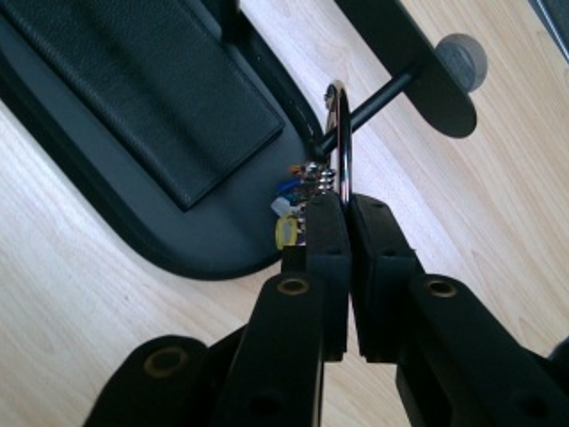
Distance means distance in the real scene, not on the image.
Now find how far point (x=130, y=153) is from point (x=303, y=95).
~13.3cm.
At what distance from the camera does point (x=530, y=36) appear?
~31.8cm.
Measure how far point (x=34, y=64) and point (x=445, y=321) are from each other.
~31.4cm.
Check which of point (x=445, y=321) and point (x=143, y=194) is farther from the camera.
Point (x=143, y=194).
